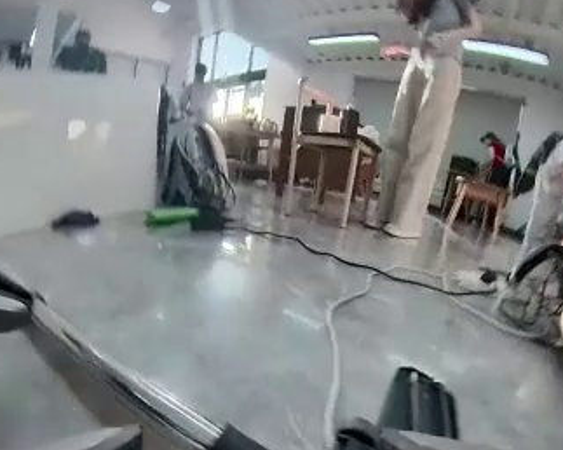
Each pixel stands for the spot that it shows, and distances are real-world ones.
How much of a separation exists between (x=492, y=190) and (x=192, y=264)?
2.415 metres

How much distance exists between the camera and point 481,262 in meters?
1.058

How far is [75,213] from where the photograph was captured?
0.875 m

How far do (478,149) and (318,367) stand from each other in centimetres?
532.6

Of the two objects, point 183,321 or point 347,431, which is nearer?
point 347,431

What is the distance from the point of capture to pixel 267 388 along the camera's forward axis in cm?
24.4

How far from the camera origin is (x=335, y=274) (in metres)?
0.613

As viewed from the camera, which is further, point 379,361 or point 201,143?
point 201,143

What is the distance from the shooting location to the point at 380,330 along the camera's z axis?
0.389 m

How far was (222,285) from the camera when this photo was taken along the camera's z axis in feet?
1.593

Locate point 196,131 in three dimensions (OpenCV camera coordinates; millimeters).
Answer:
(-396, -459, 1254)

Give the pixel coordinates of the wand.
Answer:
[117, 384]

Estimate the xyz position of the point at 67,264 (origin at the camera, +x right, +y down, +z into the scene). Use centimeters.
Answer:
(-49.8, 6.3, 50.4)

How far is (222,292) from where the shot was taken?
458 mm

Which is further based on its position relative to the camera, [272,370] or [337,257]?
[337,257]

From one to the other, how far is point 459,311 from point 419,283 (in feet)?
0.430

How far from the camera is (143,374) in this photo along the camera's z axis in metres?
0.235

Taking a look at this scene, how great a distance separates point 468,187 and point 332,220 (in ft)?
4.962
